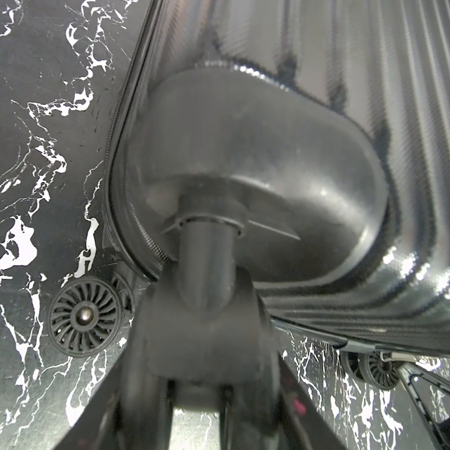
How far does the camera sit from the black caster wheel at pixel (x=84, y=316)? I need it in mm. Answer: 222 mm.
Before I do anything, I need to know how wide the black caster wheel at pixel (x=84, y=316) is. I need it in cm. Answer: Close to 6.0 cm.
